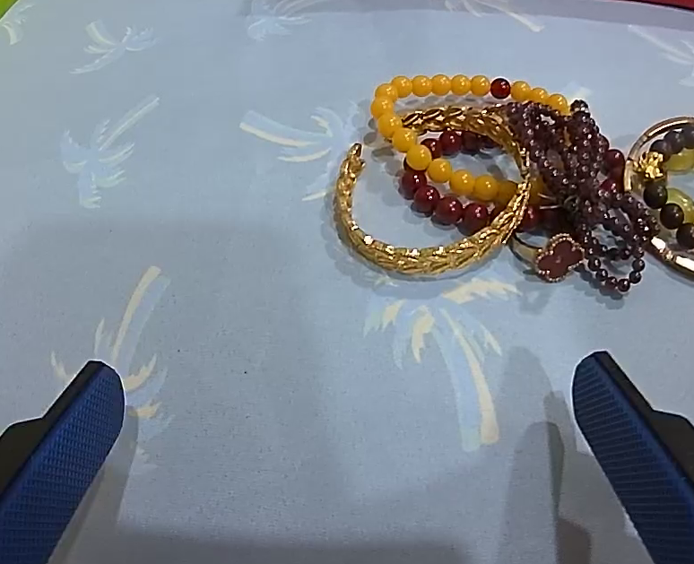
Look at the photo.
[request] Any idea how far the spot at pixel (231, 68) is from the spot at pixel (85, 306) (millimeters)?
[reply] ~113 millimetres
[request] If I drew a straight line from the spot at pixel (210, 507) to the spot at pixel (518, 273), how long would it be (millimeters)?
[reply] That's roughly 100 millimetres.
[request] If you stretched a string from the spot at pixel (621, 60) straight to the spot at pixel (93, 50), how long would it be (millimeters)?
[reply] I get 238 millimetres.
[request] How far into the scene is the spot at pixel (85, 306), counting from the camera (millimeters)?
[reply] Roughly 149 millimetres from the viewpoint.
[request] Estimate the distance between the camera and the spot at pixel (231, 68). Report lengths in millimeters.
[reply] The spot at pixel (231, 68) sits about 206 millimetres away.
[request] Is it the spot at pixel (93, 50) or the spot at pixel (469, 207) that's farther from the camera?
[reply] The spot at pixel (93, 50) is more distant.
